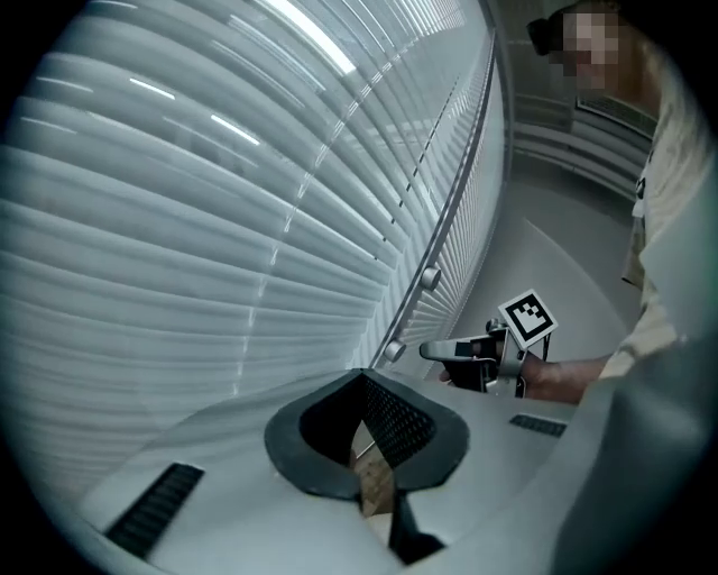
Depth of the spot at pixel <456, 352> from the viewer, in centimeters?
21 cm
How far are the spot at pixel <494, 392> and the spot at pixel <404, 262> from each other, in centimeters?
23 cm
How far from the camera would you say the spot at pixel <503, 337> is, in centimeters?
18 cm
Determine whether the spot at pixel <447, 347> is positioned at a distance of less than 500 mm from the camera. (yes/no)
yes
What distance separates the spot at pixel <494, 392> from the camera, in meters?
0.17 m
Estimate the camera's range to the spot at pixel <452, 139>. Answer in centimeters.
22 cm
